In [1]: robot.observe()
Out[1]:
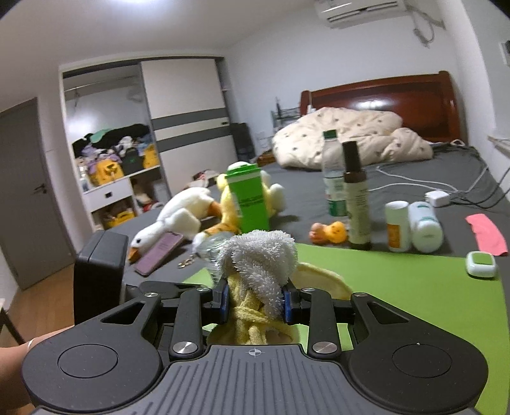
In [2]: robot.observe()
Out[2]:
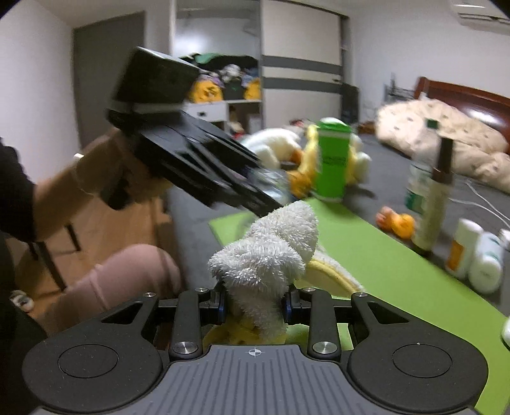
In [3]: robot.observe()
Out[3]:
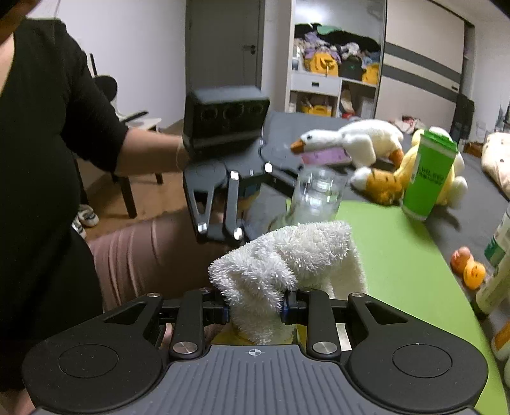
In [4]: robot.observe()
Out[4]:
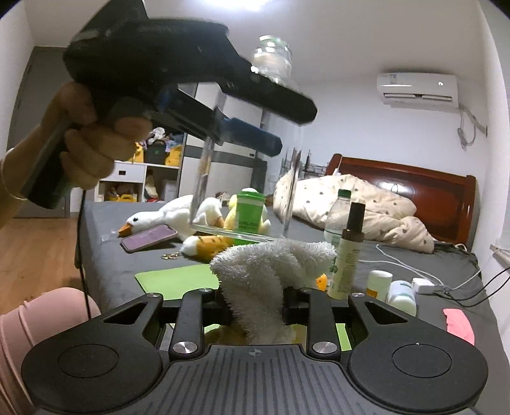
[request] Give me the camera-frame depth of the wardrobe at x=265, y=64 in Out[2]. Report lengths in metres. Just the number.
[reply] 2.04
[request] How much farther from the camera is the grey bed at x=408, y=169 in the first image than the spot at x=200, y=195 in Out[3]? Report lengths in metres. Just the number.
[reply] 0.65
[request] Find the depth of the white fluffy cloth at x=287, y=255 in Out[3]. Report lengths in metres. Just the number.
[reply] 0.11
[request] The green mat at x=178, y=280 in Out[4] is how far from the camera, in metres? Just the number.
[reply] 0.43
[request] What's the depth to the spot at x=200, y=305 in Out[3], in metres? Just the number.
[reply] 0.08
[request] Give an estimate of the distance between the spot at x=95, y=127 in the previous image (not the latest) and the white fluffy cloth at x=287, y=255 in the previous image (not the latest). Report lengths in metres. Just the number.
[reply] 0.36
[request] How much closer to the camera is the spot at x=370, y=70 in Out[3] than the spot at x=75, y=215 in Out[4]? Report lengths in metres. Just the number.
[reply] 0.31
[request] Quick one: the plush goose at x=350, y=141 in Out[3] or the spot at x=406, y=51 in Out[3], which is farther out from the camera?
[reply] spot at x=406, y=51 in Out[3]
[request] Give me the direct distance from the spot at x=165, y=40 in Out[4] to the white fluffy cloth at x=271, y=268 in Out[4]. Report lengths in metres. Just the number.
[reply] 0.12
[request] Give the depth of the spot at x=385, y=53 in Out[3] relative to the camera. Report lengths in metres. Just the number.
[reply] 1.57
